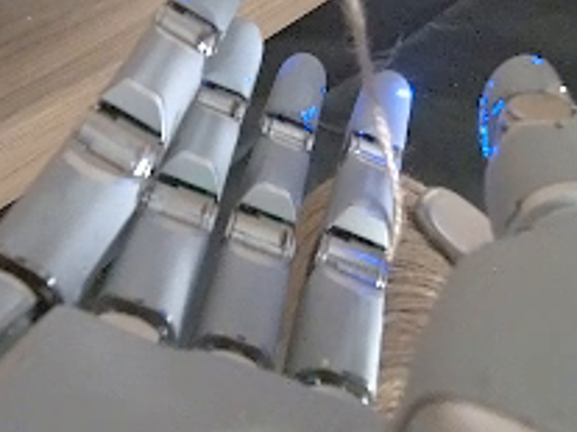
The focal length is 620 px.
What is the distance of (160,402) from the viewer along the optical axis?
0.222ft

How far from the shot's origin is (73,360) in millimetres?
69

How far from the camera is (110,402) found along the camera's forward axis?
0.07m

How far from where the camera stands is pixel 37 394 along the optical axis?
6.4cm

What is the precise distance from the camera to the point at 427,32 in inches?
25.15

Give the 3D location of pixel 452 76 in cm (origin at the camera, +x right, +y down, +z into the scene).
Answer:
(16.5, -13.0, 62.9)

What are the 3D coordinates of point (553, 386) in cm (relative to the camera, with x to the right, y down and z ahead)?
(2.2, 1.3, 5.3)

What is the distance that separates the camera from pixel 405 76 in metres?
0.61

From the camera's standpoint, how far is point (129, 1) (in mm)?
344

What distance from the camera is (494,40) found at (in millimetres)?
661

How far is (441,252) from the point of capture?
20.1 cm

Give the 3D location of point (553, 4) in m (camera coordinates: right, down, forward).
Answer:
(0.295, -0.219, 0.700)
